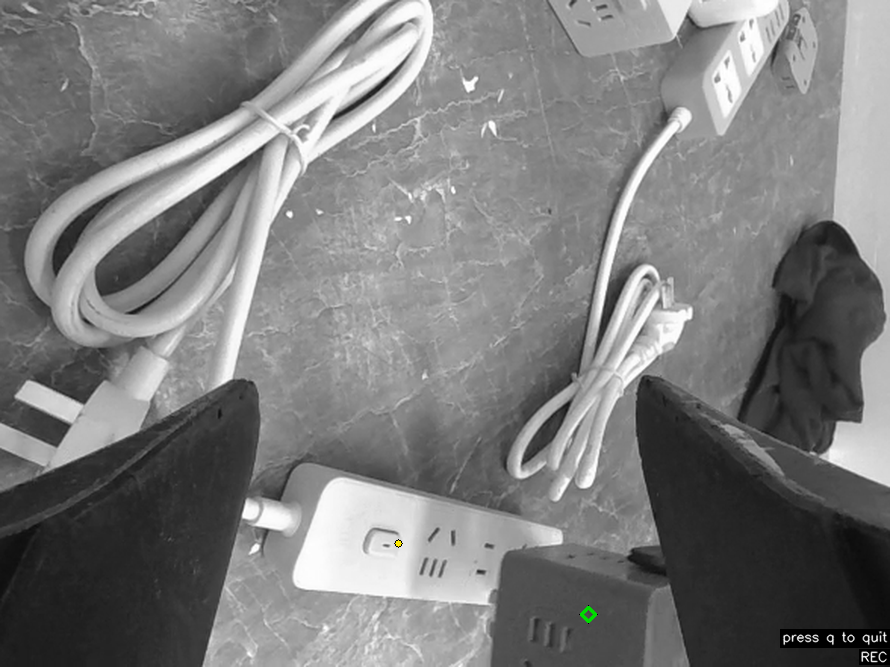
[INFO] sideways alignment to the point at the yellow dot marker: Left 2.1 cm
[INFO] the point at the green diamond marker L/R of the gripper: Right
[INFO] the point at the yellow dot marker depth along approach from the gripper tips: 1.7 cm
